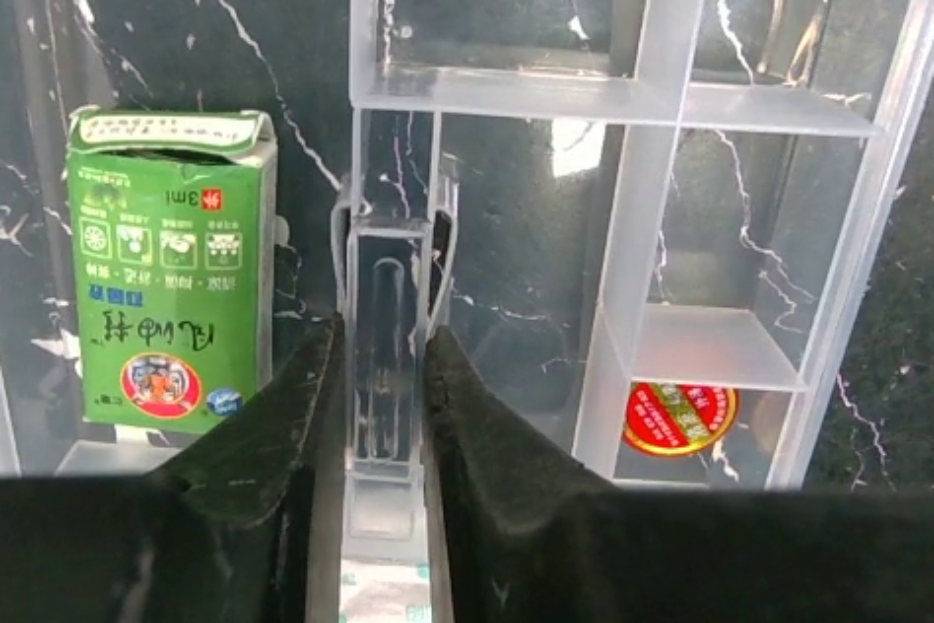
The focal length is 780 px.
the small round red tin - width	23 millimeters
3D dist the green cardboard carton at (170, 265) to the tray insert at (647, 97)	85 millimeters
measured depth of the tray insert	133 millimeters
